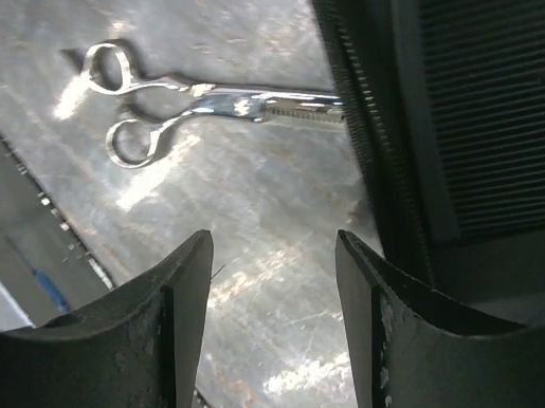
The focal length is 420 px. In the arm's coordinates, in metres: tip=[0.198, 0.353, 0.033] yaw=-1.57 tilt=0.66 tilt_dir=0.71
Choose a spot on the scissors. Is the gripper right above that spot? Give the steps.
Scissors: at (256, 104)
Where the gripper would land: (297, 218)
Gap right in the image ≈ -0.016 m
Gap up in the image ≈ 0.045 m
Image right, in the arm's axes = (cos(yaw), sin(yaw)) = (cos(-1.57), sin(-1.57)) = (0.001, -1.000)
Image up, in the arm's axes = (-sin(yaw), cos(yaw)) = (1.000, 0.001)
Move = gap right × image right + gap up × image up = -0.016 × (0.001, -1.000) + 0.045 × (1.000, 0.001) = (0.045, 0.016) m
Target = tip + move = (0.198, 0.353) + (0.045, 0.016) = (0.243, 0.369) m
Distance to move = √(0.045² + 0.016²) = 0.048 m
Lined up (within 0.02 m)? 0.048 ≥ 0.02, so no
